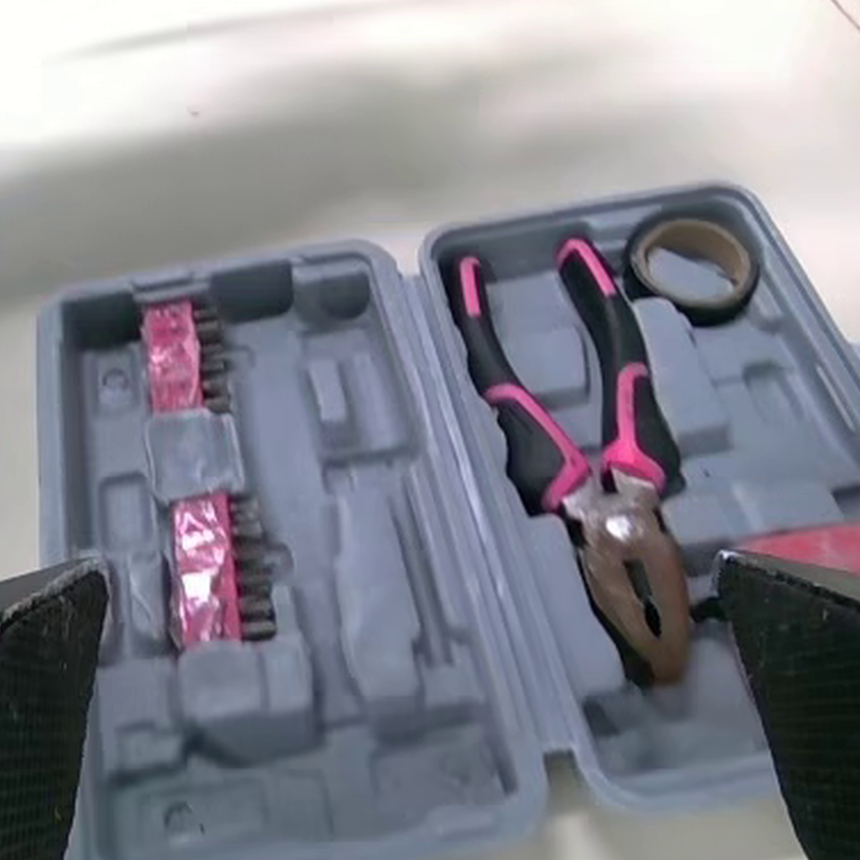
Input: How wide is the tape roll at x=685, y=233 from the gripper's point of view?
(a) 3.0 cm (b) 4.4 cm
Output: b
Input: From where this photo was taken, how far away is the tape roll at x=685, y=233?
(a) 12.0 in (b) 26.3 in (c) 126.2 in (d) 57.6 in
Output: a
